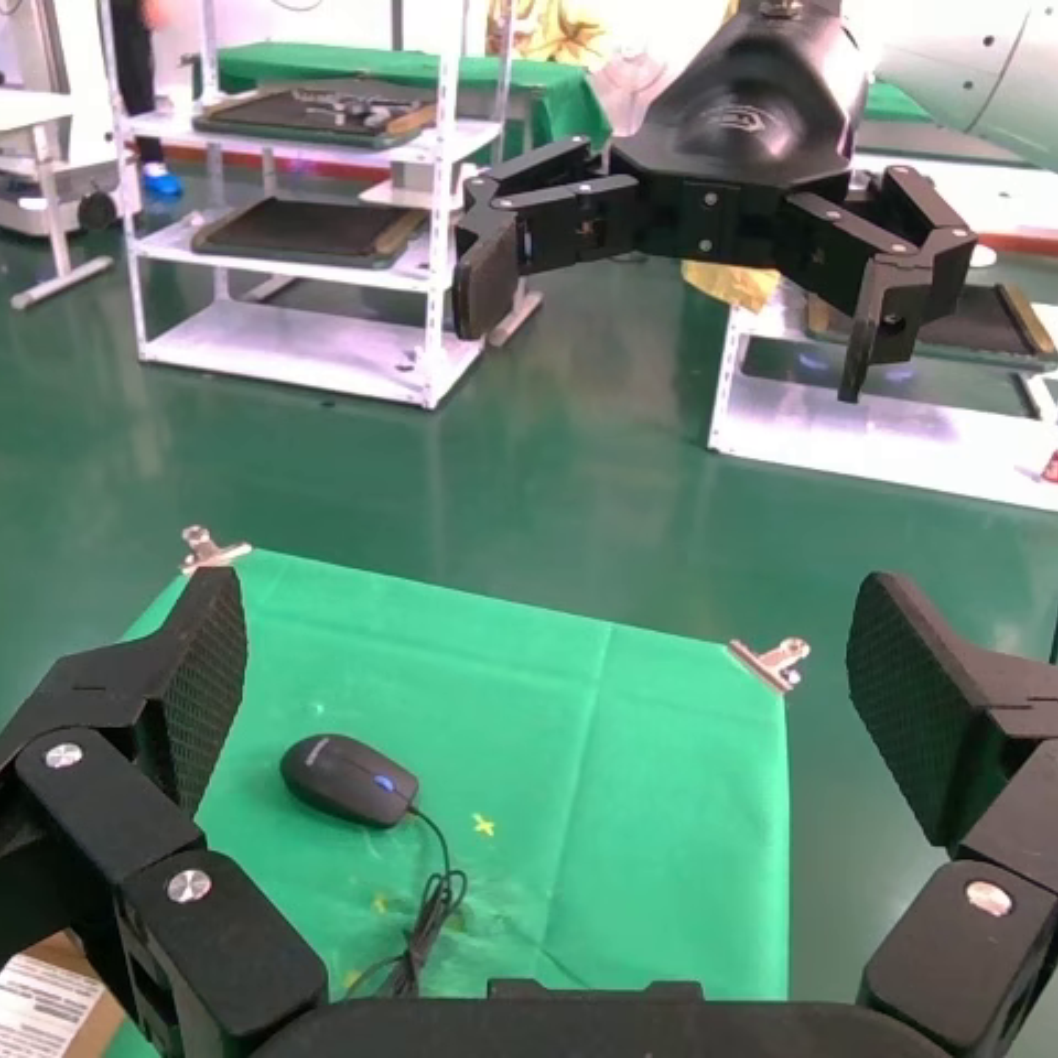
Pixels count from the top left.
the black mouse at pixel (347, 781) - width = 5.4cm
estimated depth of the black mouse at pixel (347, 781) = 70.2cm
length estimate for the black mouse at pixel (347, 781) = 10.2cm
